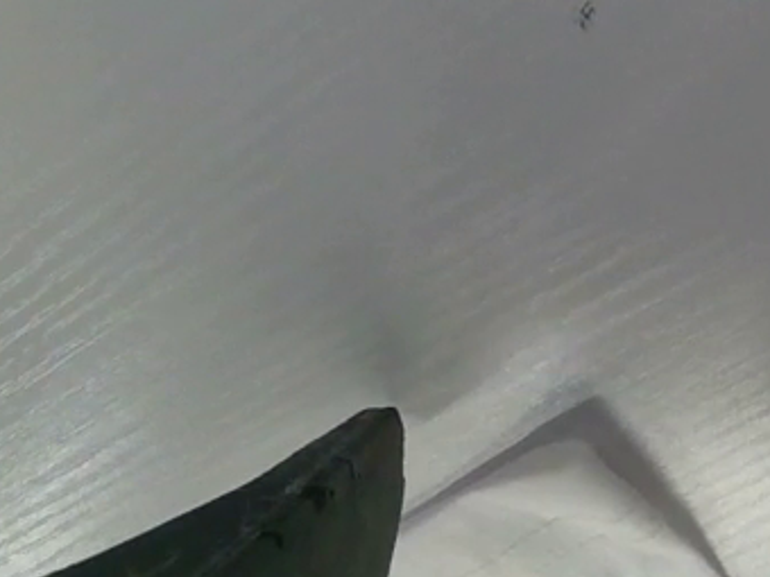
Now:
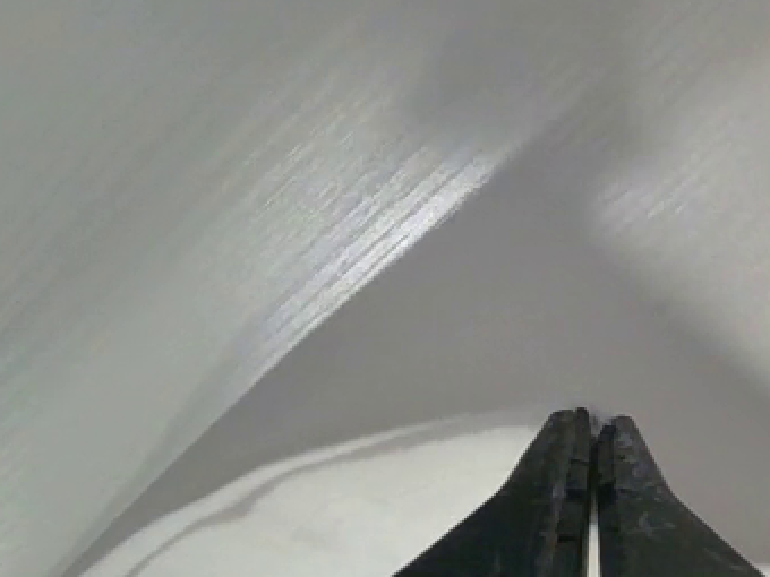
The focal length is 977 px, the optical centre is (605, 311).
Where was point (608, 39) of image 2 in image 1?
out of view
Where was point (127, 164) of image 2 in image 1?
[233, 216]
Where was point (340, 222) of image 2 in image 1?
[484, 337]
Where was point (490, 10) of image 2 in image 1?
[745, 113]
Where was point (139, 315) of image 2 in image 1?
[211, 394]
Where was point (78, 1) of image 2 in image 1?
[210, 5]
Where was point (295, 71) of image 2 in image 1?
[469, 143]
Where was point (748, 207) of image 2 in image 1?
out of view
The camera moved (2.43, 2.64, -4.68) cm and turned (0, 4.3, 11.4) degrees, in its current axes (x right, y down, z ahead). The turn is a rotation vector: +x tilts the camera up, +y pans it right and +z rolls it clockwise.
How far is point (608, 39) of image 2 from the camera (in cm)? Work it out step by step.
Match in image 1: out of view, so can't triangulate
Depth ≈ 18.2 cm
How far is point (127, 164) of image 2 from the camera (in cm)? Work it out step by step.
Match in image 1: (233, 216)
Lens distortion: small
Corrected for the turn = (233, 216) rotated by (0, -4.3, -11.4) degrees = (135, 298)
Shift in y = 298 - 164 = 134 px
Pixels from centre = 298 - 311 = -13 px
Depth = (focal length × move down - pixels from centre × move ahead) / shift = (977 × 2.64 - (-13) × (-4.68)) / 134 = (2579.28 - 60.84) / 134 = 2518.44 / 134 = 18.8 cm
